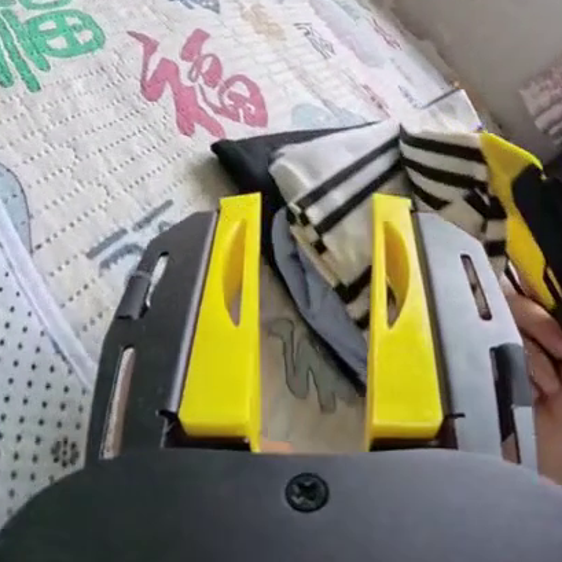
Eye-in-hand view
How far is point 18,426 from where the picture was taken?
=> 18.2 centimetres
Does the camera see point 46,423 at a greater distance than point 287,197?
=> nope
quick q: point 276,25 under 30 centimetres from the cam?
=> nope
What's the 3D distance point 125,73 to point 276,25?
=> 37.3 centimetres
Point 105,58 and point 18,426: distance?
=> 31.7 centimetres
Along the viewing direction, how far away is point 105,58?
=> 30.9 centimetres
